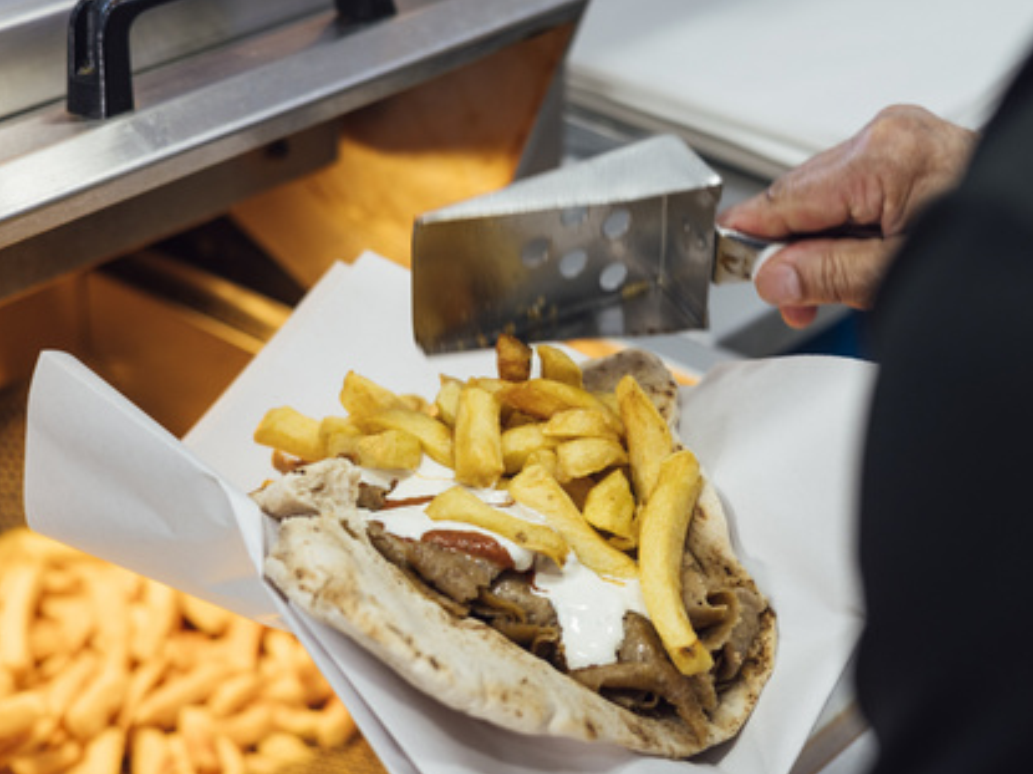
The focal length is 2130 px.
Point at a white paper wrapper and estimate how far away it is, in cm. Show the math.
Position in the image: (414, 732)
Endpoints: (33, 441), (840, 673)
Size in pixels = √((840 - 33)² + (673 - 441)²) = 840 px
True size ≈ 33.1 cm
Depth = focal length · true size / size in pixels = 2130 · 33.1 / 840 = 83.9 cm
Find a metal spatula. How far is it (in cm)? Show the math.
Position in the image: (578, 252)
Endpoints: (411, 289), (767, 245)
Size in pixels = √((767 - 411)² + (289 - 245)²) = 359 px
True size ≈ 15.6 cm
Depth = focal length · true size / size in pixels = 2130 · 15.6 / 359 = 92.6 cm
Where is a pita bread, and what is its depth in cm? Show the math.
Position in the image: (476, 648)
Endpoints: (272, 553), (755, 698)
Size in pixels = √((755 - 272)² + (698 - 553)²) = 504 px
True size ≈ 19.0 cm
Depth = focal length · true size / size in pixels = 2130 · 19.0 / 504 = 80.3 cm
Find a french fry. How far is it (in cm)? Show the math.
Position in the image: (668, 558)
Endpoints: (668, 456), (683, 673)
Size in pixels = √((683 - 668)² + (673 - 456)²) = 218 px
True size ≈ 8.7 cm
Depth = focal length · true size / size in pixels = 2130 · 8.7 / 218 = 85.0 cm
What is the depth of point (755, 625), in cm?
89.2
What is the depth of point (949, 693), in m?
0.563
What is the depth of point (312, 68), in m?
0.950
